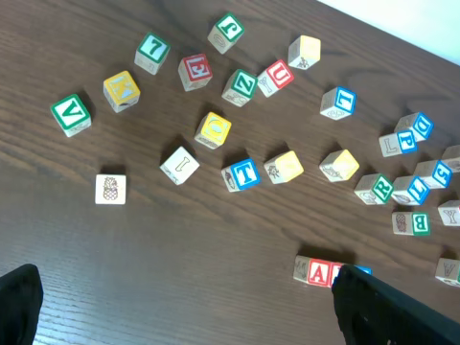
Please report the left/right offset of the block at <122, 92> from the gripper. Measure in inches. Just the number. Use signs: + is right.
-3
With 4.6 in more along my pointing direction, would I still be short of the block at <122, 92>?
yes
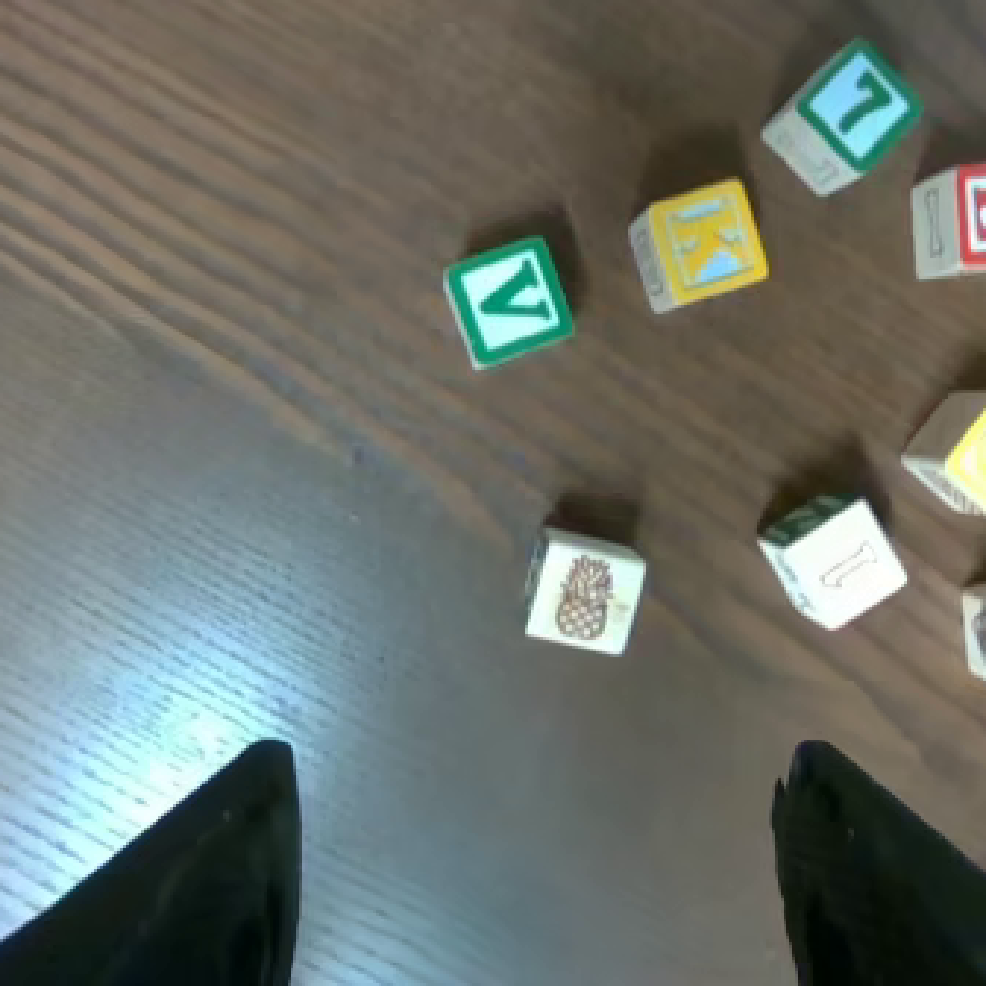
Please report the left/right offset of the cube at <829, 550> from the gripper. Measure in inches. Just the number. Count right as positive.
4
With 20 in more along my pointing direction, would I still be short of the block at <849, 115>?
no
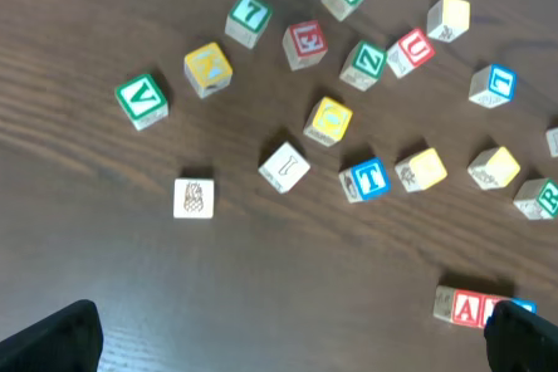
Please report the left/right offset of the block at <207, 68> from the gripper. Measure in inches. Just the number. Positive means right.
-3
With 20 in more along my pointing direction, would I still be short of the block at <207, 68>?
no
